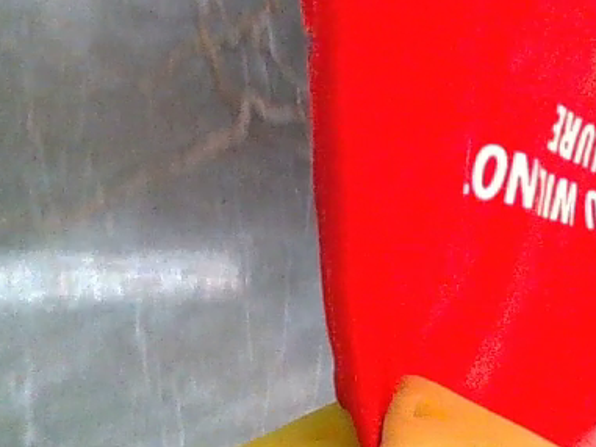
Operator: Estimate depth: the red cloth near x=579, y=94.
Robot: Estimated at 12.9 centimetres.
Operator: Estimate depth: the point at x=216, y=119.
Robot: Estimated at 11.7 centimetres.
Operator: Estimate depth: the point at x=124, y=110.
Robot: Estimated at 10.7 centimetres.
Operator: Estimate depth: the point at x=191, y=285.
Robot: Estimated at 13.0 centimetres.
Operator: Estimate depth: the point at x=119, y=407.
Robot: Estimated at 13.4 centimetres.
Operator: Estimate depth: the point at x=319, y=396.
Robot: Estimated at 16.7 centimetres.
